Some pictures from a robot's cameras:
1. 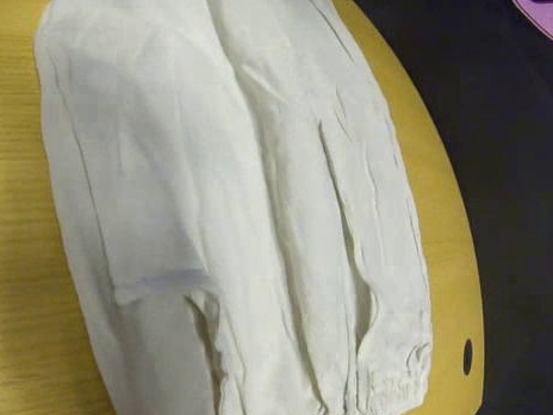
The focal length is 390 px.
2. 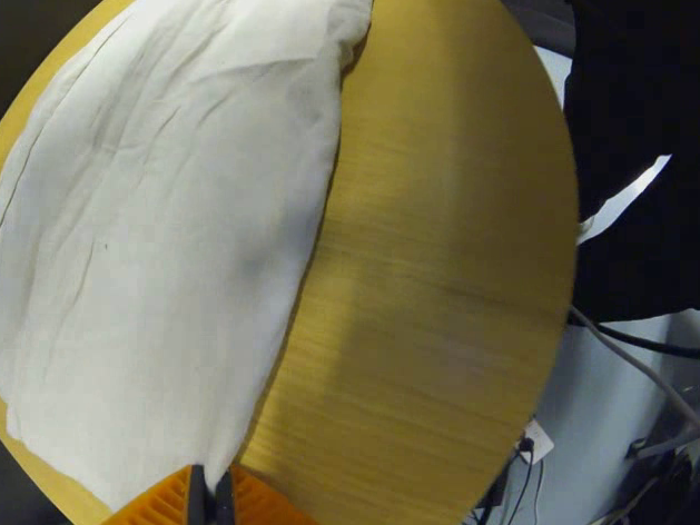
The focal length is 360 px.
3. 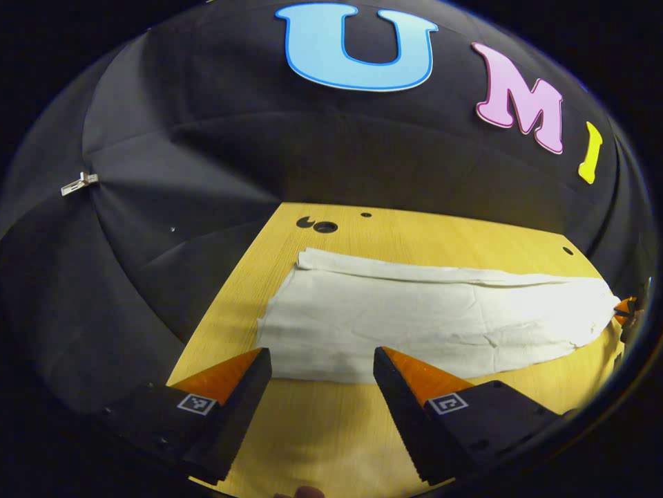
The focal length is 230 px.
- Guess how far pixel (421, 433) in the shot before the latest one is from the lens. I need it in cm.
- 11.7 cm.
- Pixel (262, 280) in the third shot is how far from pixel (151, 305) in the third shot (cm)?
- 35.4 cm or so.
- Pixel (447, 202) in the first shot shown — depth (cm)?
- Pixel (447, 202) in the first shot shown sits about 54.8 cm away.
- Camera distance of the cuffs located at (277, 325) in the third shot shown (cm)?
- Close to 23.9 cm.
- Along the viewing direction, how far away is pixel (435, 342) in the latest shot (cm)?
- Pixel (435, 342) in the latest shot sits about 21.0 cm away.
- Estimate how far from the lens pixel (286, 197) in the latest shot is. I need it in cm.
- Maybe 56.0 cm.
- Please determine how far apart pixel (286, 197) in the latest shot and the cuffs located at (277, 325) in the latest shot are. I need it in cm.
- My estimate is 41.4 cm.
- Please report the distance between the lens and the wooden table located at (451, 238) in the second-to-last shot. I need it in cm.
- 13.6 cm.
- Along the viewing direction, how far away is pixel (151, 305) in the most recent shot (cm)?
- Looks like 38.9 cm.
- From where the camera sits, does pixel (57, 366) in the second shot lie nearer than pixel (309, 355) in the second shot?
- No.
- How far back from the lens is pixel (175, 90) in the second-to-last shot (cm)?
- The camera is 19.2 cm from pixel (175, 90) in the second-to-last shot.
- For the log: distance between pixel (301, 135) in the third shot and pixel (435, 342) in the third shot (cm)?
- About 47.6 cm apart.
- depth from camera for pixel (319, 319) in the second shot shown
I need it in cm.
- Pixel (319, 319) in the second shot shown sits about 13.8 cm away.
